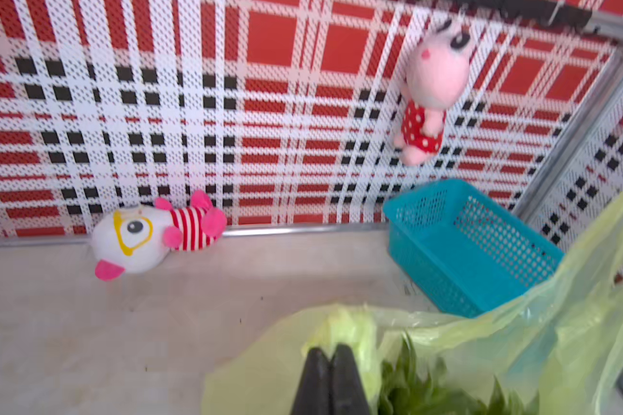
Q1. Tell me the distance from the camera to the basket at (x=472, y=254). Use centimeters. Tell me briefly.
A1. It's about 70.5 cm away.

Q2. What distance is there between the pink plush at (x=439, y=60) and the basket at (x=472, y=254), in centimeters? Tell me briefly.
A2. My estimate is 42.6 cm.

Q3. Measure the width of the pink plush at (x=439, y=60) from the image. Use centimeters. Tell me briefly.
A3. Roughly 8.0 cm.

